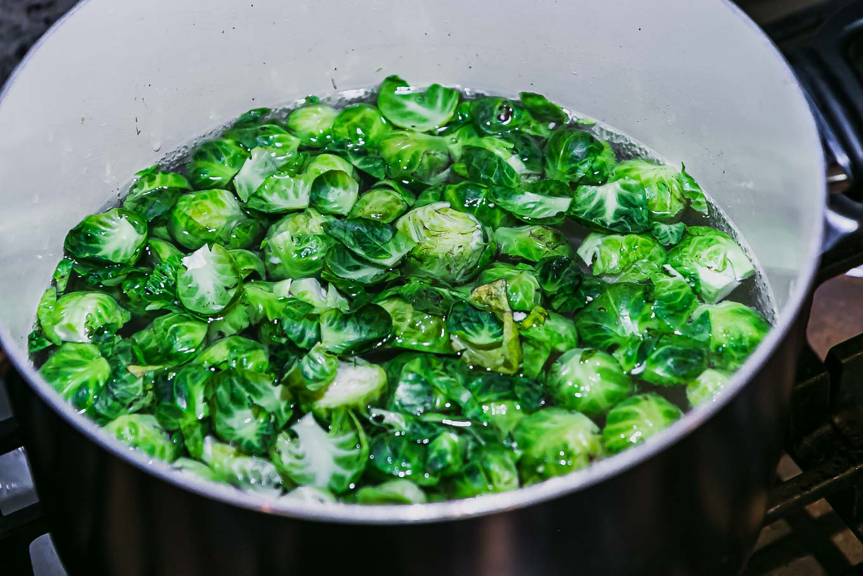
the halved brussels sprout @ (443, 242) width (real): 3.3 centimeters
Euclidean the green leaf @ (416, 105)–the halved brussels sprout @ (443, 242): 9.1 centimeters
